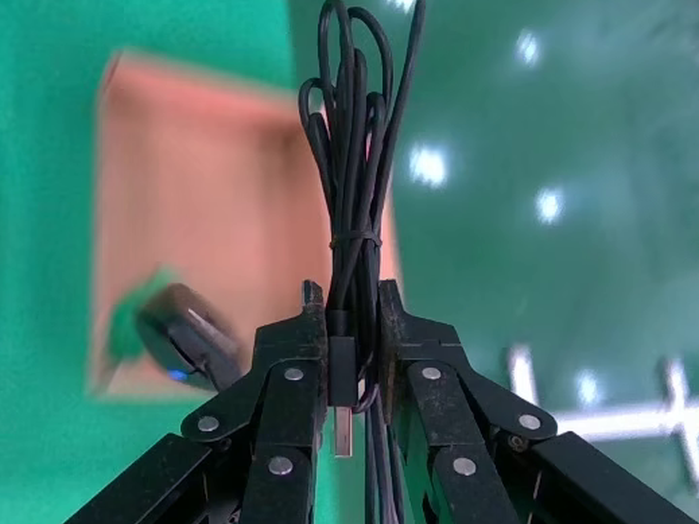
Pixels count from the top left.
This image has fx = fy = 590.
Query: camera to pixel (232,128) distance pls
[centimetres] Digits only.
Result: 52
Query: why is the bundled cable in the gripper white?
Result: it isn't, the cable is black
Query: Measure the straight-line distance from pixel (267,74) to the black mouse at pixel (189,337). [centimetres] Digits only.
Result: 29
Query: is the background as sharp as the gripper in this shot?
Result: no, the background is blurrier
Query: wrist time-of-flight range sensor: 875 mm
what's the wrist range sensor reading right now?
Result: 875 mm
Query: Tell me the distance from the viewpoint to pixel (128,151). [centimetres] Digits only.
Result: 45
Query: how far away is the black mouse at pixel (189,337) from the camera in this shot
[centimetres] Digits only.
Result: 40
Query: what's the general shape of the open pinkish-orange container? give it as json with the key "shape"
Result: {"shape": "rectangular"}
